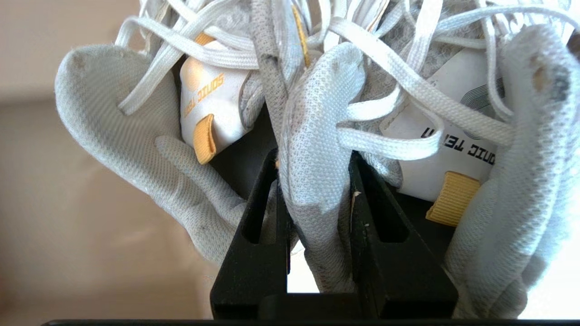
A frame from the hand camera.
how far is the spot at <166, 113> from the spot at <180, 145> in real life ~0.7 in
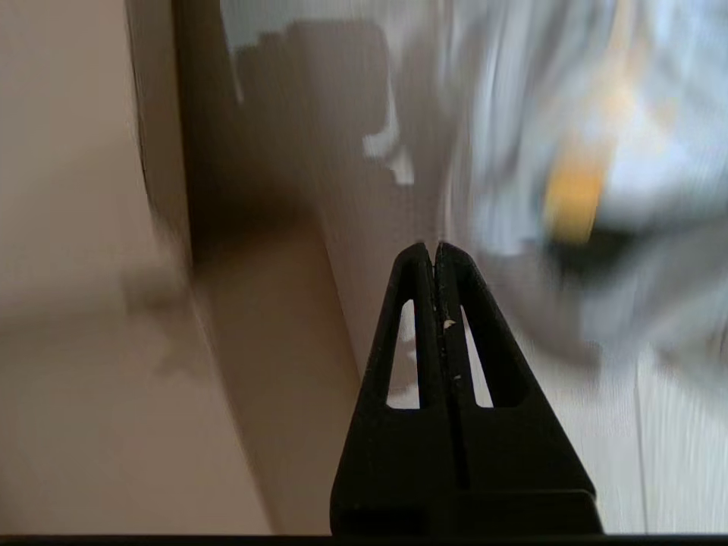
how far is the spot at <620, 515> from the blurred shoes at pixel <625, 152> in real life ~8.1 in
